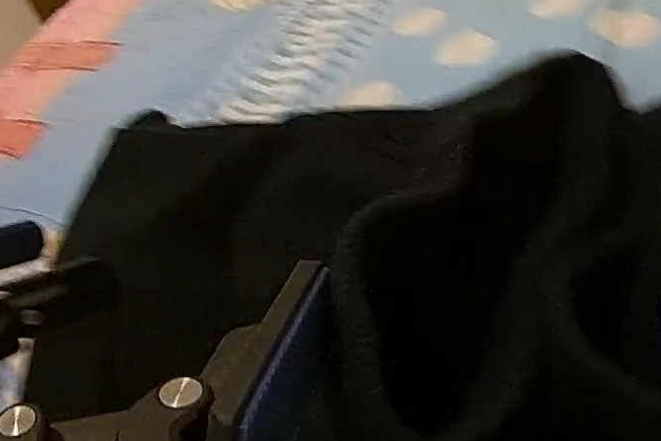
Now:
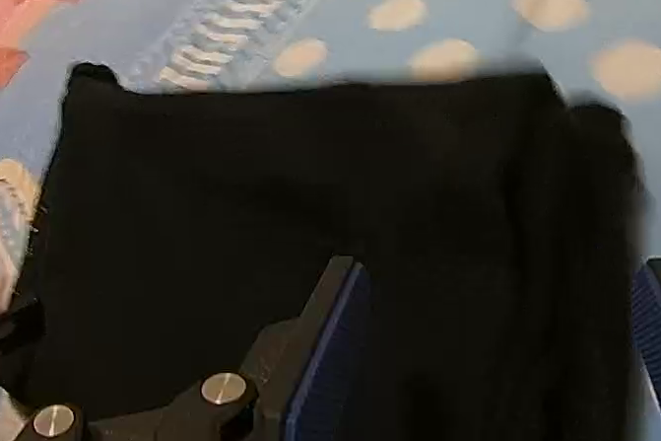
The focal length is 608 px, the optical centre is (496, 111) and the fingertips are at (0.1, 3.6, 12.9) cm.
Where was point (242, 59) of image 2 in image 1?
[302, 106]
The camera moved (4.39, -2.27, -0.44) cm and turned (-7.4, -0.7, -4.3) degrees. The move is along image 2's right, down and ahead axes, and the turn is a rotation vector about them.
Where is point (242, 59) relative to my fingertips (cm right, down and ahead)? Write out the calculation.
Match in image 1: (302, 106)
Lens distortion: too large to triangulate
Depth ≈ 32.6 cm
Right of the camera ≈ -14.5 cm
Down from the camera ≈ -3.0 cm
Offset = (right, down, depth) − fingertips = (-14.5, -3.0, 32.6) − (0.1, 3.6, 12.9) = (-14.6, -6.6, 19.7) cm
If I closed now, would that point be between the fingertips? no
